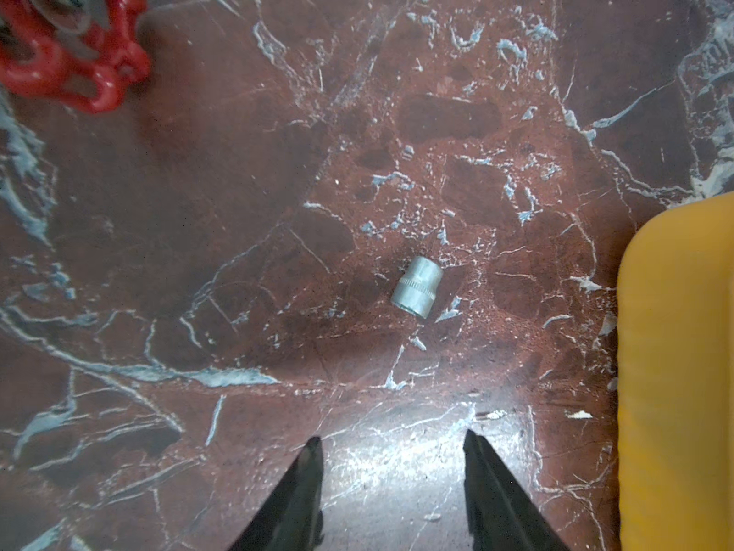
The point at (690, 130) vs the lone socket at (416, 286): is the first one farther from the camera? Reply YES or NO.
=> YES.
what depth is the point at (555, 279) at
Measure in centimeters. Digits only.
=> 15.5
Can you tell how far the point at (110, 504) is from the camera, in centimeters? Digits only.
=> 14.2
